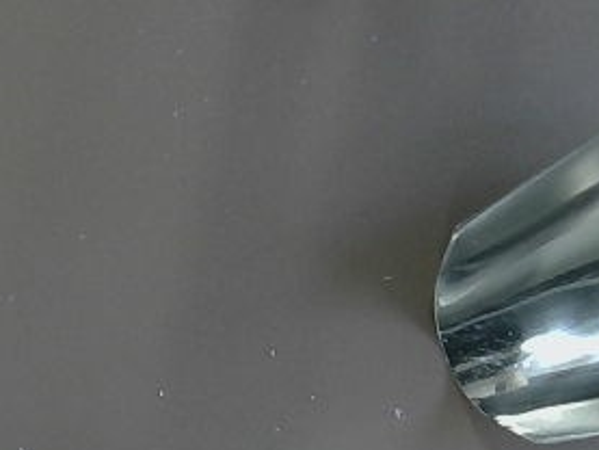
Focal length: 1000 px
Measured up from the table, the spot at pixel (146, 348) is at 0.0 centimeters.
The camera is 31.7 centimeters above the table.
